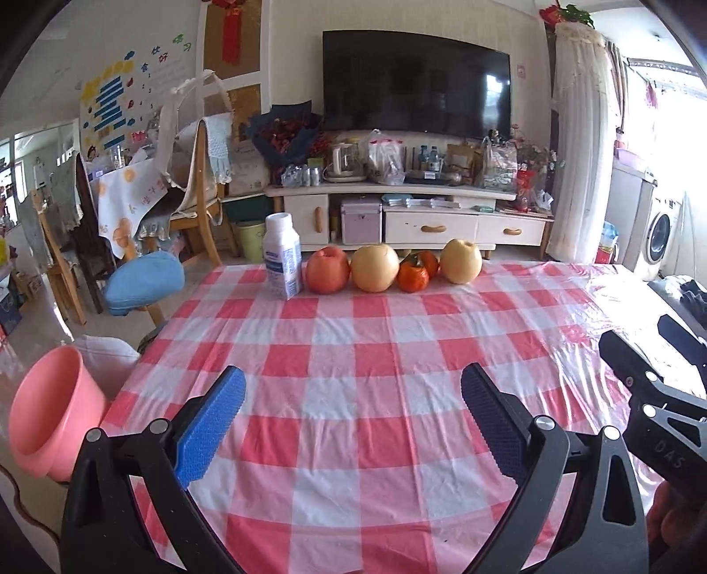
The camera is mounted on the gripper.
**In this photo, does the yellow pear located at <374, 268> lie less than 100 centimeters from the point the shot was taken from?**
Yes.

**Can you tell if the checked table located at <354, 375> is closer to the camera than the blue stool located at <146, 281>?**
Yes.

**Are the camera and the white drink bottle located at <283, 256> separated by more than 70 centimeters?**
No.

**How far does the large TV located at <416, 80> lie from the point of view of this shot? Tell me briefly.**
Approximately 122.5 centimeters.

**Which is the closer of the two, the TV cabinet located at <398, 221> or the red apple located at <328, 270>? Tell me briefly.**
The red apple.

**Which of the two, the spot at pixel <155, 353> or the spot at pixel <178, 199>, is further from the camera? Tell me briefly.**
Farther: the spot at pixel <178, 199>

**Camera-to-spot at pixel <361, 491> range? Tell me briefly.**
Close to 18.2 centimeters.

